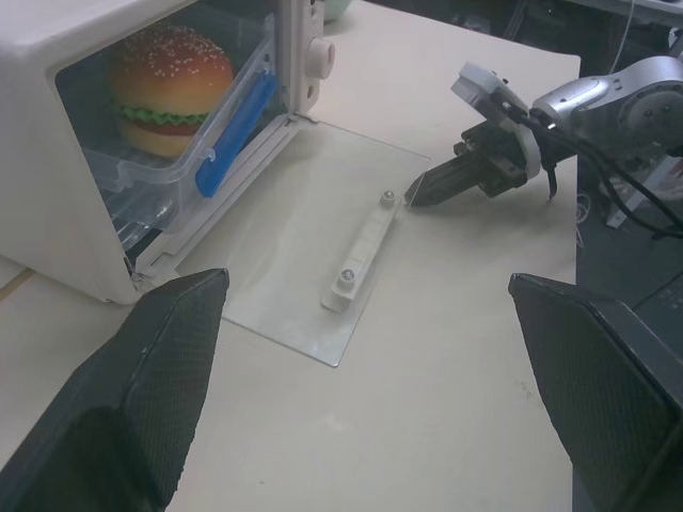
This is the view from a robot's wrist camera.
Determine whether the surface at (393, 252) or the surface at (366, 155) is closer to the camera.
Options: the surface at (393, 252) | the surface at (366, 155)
the surface at (393, 252)
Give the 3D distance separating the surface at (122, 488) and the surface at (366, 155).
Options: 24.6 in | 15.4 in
15.4 in
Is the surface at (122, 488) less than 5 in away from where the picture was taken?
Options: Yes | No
Yes
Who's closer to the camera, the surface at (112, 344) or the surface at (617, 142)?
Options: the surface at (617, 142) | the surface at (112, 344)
the surface at (112, 344)
